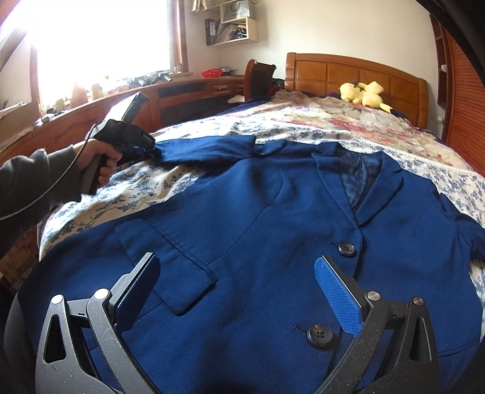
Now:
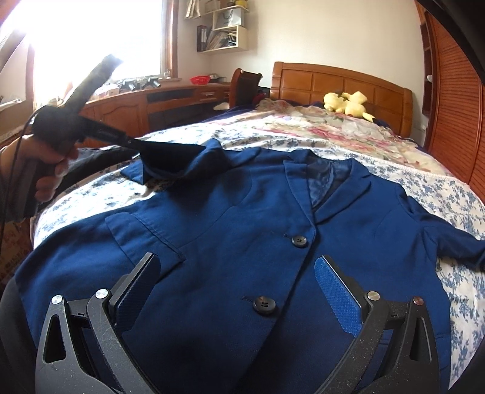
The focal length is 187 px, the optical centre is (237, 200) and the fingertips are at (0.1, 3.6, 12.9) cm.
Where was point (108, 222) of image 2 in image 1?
[119, 233]
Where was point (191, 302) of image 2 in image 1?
[231, 338]
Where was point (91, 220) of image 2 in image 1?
[99, 230]
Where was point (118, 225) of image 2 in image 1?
[130, 236]
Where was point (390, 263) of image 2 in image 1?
[432, 268]
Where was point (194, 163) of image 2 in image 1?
[217, 158]
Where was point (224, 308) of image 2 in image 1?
[273, 344]
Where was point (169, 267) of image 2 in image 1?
[200, 291]
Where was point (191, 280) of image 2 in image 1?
[228, 307]
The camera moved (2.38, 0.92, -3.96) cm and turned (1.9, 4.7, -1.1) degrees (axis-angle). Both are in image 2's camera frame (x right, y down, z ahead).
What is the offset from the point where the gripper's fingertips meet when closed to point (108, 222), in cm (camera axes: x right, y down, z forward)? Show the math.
Match in image 1: (119, 233)
Lens distortion: significant, but it mostly cancels in the depth
Without the rotation = (119, 233) rotated by (-1.9, -4.7, 1.1) degrees = (95, 239)
Parallax in y = 239 − 222 = 17 px
Pixels from centre = 239 − 200 = 39 px
Depth = (focal length × move down − pixels from centre × move ahead) ÷ parallax = (187 × 0.92 − 39 × (-3.96)) ÷ 17 = (172.04 − (-154.44)) ÷ 17 = 326.48 ÷ 17 = 19.2 cm
Right of the camera ≈ -16.0 cm
Down from the camera ≈ 2.8 cm
From the fingertips = (right, down, depth) − fingertips = (-16.0, 2.8, 19.2) − (0.1, 3.6, 12.9) = (-16.1, -0.8, 6.3) cm
Between the fingers? no
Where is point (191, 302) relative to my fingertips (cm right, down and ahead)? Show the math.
Match in image 1: (231, 338)
Lens distortion: too large to triangulate
Estimated depth ≈ 13.3 cm
Right of the camera ≈ -3.7 cm
Down from the camera ≈ 8.3 cm
From the fingertips = (right, down, depth) − fingertips = (-3.7, 8.3, 13.3) − (0.1, 3.6, 12.9) = (-3.8, 4.7, 0.4) cm
Between the fingers? no
